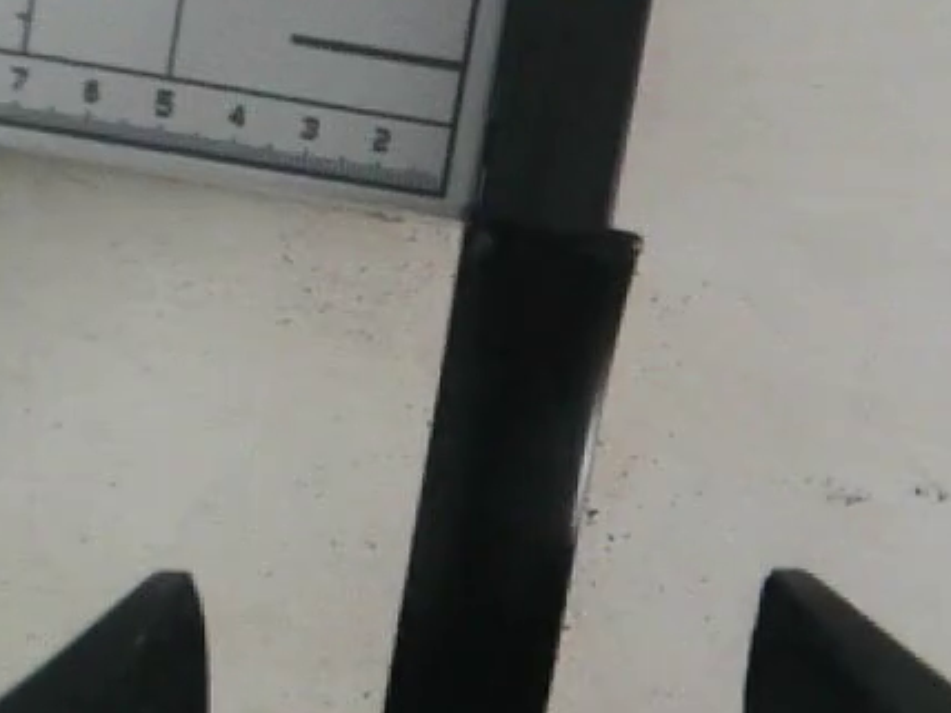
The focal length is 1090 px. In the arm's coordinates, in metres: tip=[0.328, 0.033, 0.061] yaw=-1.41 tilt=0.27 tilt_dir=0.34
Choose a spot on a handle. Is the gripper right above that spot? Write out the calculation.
Handle: at (501, 605)
Spot straight below the gripper: (479, 643)
Error right in the picture ≈ 0.003 m
Error up in the picture ≈ 0.011 m
Picture right, in the arm's axes = (cos(yaw), sin(yaw)) = (cos(-1.41), sin(-1.41)) = (0.160, -0.987)
Picture up, in the arm's axes = (-sin(yaw), cos(yaw)) = (0.987, 0.160)
Move = error right × picture right + error up × picture up = 0.003 × (0.160, -0.987) + 0.011 × (0.987, 0.160) = (0.011, -0.001) m
Goal = tip + move = (0.328, 0.033) + (0.011, -0.001) = (0.339, 0.032) m
Length of the move = √(0.011² + (-0.001)²) = 0.011 m
Lined up (within 0.02 m)? 0.011 < 0.02, so yes
